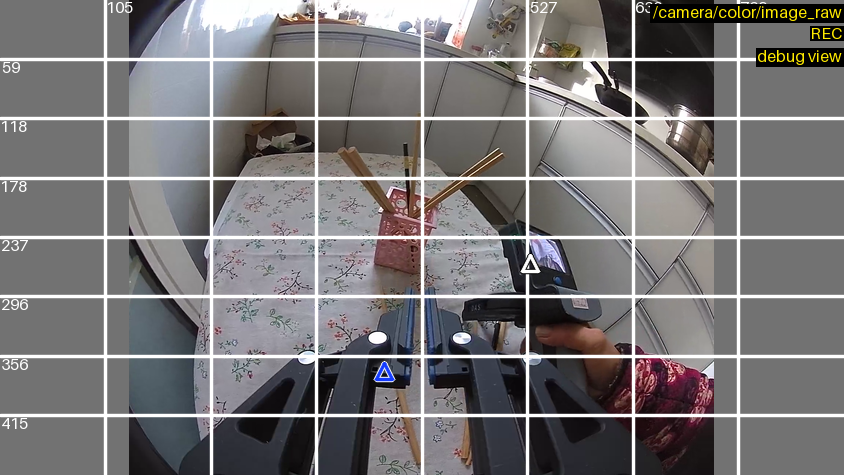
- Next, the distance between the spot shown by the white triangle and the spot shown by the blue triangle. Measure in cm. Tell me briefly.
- Estimated: 16.7 cm.
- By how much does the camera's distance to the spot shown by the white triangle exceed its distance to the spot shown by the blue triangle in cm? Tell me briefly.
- 12.2 cm farther.
